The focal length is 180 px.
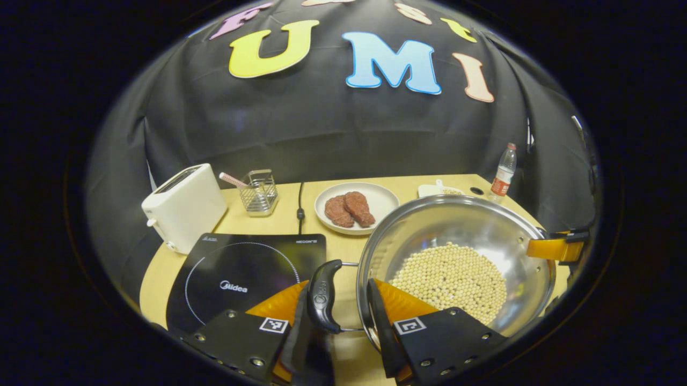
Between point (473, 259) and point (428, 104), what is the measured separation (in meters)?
0.61

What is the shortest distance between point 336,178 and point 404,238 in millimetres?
473

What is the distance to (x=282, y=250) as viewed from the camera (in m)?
0.25

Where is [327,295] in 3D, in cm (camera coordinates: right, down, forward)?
(-1.2, 8.2, 10.5)

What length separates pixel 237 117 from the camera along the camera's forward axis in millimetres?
454

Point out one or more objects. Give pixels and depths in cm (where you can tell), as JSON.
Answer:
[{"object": "white toaster", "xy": [185, 206]}, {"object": "black induction cooktop", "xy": [241, 273], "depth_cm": 20.1}, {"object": "steel pot", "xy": [456, 225], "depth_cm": 22.1}, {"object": "wire holder", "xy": [258, 192]}]

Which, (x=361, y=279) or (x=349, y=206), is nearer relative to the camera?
(x=361, y=279)

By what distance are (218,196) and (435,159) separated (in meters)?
0.80

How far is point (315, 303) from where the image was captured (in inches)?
3.79

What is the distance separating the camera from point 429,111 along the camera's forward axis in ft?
1.72

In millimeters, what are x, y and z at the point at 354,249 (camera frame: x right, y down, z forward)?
(21, 117, 320)

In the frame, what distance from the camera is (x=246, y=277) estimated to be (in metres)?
0.20

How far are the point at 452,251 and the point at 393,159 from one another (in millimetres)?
489

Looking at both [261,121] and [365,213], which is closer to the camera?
[365,213]

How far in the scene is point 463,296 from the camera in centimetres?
13.9

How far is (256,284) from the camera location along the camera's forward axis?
0.19 meters

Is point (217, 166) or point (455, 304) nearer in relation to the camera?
point (455, 304)

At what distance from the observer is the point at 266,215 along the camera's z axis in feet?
1.44
